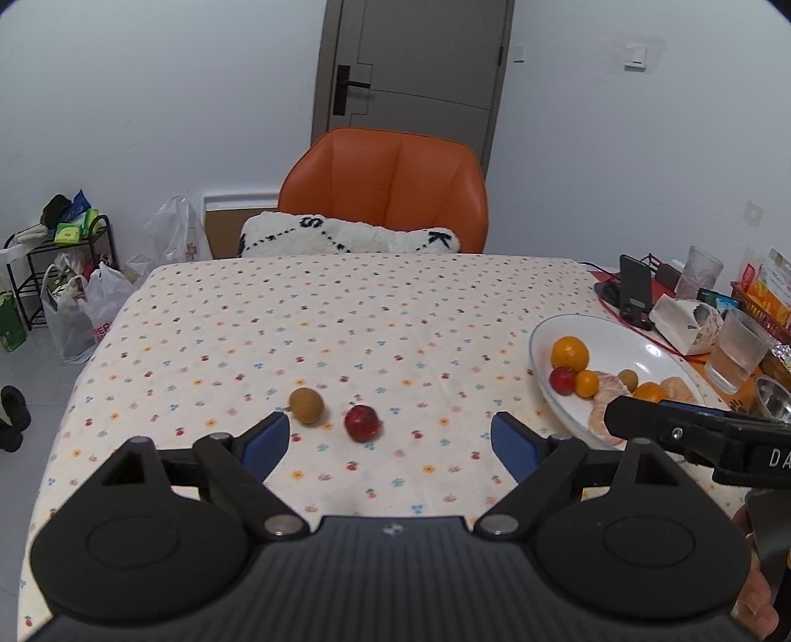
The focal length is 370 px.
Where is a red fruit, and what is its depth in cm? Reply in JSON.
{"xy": [361, 422], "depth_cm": 24.7}
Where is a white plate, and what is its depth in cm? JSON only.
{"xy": [616, 348], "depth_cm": 35.6}
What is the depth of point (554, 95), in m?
1.153
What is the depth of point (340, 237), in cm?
74.2
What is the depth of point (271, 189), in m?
1.527
